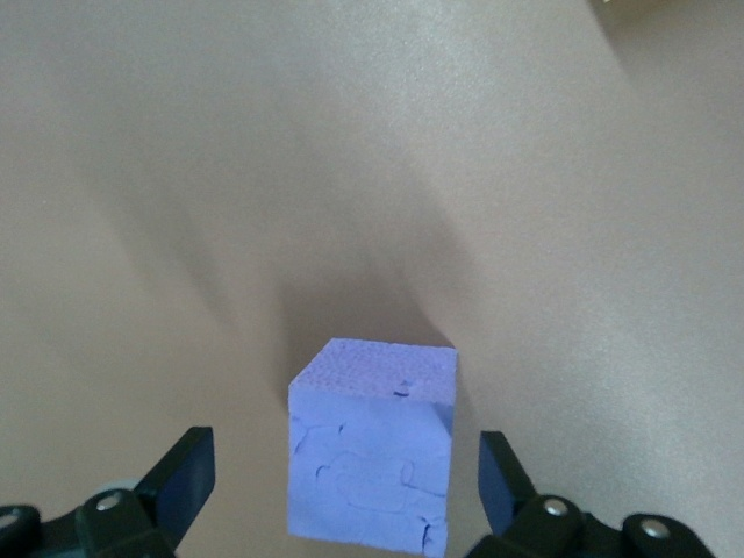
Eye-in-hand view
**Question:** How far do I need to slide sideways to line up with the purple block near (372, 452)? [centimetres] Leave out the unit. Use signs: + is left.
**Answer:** -0.9

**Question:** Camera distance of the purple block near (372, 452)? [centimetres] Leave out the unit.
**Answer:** 15.9

